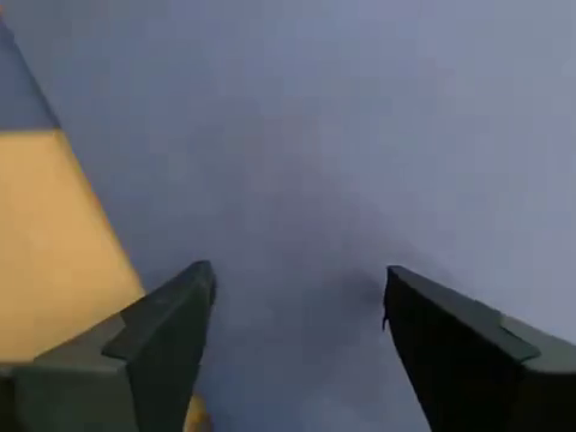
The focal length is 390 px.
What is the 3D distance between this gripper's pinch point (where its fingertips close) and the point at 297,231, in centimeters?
1.5

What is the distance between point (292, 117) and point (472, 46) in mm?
65

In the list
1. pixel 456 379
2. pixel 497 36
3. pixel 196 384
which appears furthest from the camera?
pixel 497 36

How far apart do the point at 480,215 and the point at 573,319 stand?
41mm

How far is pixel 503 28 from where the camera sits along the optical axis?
0.433 ft

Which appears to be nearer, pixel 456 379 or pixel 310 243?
pixel 456 379

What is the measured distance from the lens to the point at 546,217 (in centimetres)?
12.4

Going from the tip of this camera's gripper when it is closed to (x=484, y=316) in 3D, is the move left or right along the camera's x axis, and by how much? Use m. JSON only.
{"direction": "right", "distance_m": 0.034}

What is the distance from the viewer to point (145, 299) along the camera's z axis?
7.8 cm

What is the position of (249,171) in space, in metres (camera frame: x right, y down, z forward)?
(-0.011, -0.013, 0.110)

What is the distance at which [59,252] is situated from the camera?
98mm

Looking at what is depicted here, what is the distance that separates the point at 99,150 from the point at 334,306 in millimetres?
78

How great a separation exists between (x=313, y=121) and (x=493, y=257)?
0.220 feet

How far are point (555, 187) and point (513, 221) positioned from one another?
0.019m

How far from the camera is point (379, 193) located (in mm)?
116

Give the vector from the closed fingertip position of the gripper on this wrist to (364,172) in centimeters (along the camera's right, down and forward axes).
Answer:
(1.9, -3.2, 0.7)

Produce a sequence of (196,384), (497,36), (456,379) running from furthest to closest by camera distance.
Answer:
(497,36), (196,384), (456,379)

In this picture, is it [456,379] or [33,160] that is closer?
[456,379]

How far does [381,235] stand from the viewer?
114 millimetres

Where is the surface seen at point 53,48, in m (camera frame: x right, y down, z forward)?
(-0.066, -0.047, 0.105)

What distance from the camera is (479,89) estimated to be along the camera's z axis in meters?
0.127

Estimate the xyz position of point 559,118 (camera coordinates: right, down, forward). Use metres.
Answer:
(0.087, -0.032, 0.130)

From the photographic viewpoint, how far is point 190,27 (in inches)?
4.46

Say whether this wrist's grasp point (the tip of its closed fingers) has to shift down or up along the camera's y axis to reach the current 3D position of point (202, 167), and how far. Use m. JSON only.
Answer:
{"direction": "up", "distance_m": 0.033}

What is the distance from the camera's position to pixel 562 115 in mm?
131

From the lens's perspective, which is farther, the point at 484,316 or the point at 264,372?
the point at 264,372
